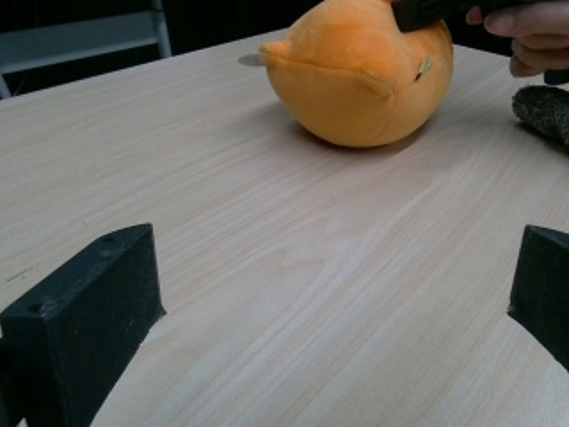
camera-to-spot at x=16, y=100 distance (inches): 15.3
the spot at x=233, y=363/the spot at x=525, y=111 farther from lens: spot at x=525, y=111
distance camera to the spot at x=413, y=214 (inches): 9.7
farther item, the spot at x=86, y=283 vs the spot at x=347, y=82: spot at x=347, y=82
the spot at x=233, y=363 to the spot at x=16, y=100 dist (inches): 14.6
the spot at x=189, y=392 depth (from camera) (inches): 6.3
